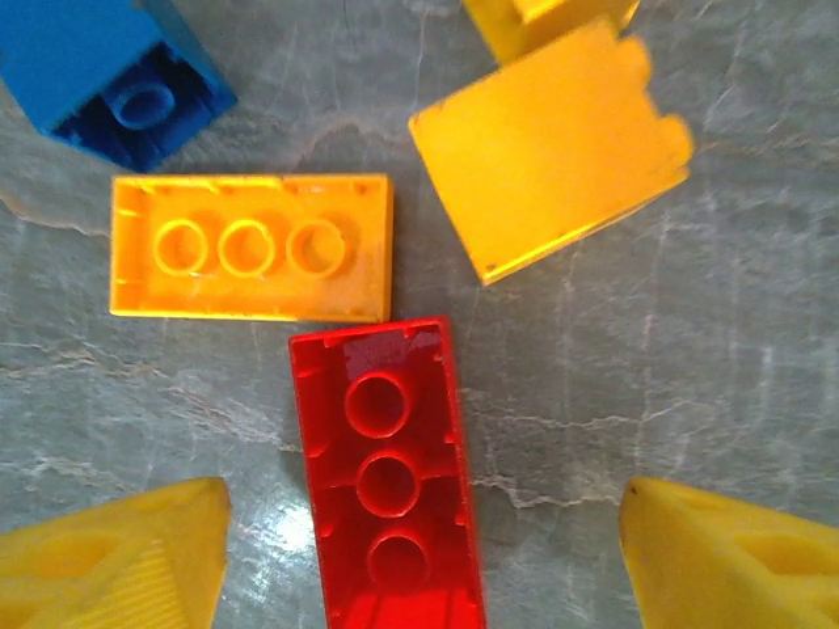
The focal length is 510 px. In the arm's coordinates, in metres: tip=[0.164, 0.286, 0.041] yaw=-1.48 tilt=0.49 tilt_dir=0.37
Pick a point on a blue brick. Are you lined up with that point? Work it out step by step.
Blue brick: at (112, 79)
Where the gripper would land: (434, 483)
Error right in the image ≈ -0.061 m
Error up in the image ≈ 0.081 m
Image right, in the arm's axes = (cos(yaw), sin(yaw)) = (cos(-1.48), sin(-1.48)) = (0.091, -0.996)
Image up, in the arm's axes = (-sin(yaw), cos(yaw)) = (0.996, 0.091)
Move = error right × image right + error up × image up = -0.061 × (0.091, -0.996) + 0.081 × (0.996, 0.091) = (0.075, 0.068) m
Target = tip + move = (0.164, 0.286) + (0.075, 0.068) = (0.239, 0.354) m
Distance to move = √(0.075² + 0.068²) = 0.101 m
Lined up (within 0.02 m)? 0.101 ≥ 0.02, so no
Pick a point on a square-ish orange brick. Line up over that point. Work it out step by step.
Square-ish orange brick: at (549, 150)
Where the gripper would land: (434, 483)
Error right in the image ≈ 0.022 m
Error up in the image ≈ 0.063 m
Image right, in the arm's axes = (cos(yaw), sin(yaw)) = (cos(-1.48), sin(-1.48)) = (0.091, -0.996)
Image up, in the arm's axes = (-sin(yaw), cos(yaw)) = (0.996, 0.091)
Move = error right × image right + error up × image up = 0.022 × (0.091, -0.996) + 0.063 × (0.996, 0.091) = (0.065, -0.016) m
Target = tip + move = (0.164, 0.286) + (0.065, -0.016) = (0.229, 0.270) m
Distance to move = √(0.065² + (-0.016)²) = 0.067 m
Lined up before moving (within 0.02 m)? 0.067 ≥ 0.02, so no
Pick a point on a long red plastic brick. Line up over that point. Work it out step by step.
Long red plastic brick: at (388, 505)
Where the gripper would land: (434, 483)
Error right in the image ≈ -0.009 m
Error up in the image ≈ -0.003 m
Image right, in the arm's axes = (cos(yaw), sin(yaw)) = (cos(-1.48), sin(-1.48)) = (0.091, -0.996)
Image up, in the arm's axes = (-sin(yaw), cos(yaw)) = (0.996, 0.091)
Move = error right × image right + error up × image up = -0.009 × (0.091, -0.996) + (-0.003) × (0.996, 0.091) = (-0.004, 0.009) m
Target = tip + move = (0.164, 0.286) + (-0.004, 0.009) = (0.160, 0.295) m
Distance to move = √((-0.004)² + 0.009²) = 0.010 m
Lined up before moving (within 0.02 m)? 0.010 < 0.02, so yes
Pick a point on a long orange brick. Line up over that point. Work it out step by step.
Long orange brick: at (249, 245)
Where the gripper would land: (434, 483)
Error right in the image ≈ -0.044 m
Error up in the image ≈ 0.051 m
Image right, in the arm's axes = (cos(yaw), sin(yaw)) = (cos(-1.48), sin(-1.48)) = (0.091, -0.996)
Image up, in the arm's axes = (-sin(yaw), cos(yaw)) = (0.996, 0.091)
Move = error right × image right + error up × image up = -0.044 × (0.091, -0.996) + 0.051 × (0.996, 0.091) = (0.047, 0.048) m
Target = tip + move = (0.164, 0.286) + (0.047, 0.048) = (0.211, 0.334) m
Distance to move = √(0.047² + 0.048²) = 0.067 m
Lined up before moving (within 0.02 m)? 0.067 ≥ 0.02, so no
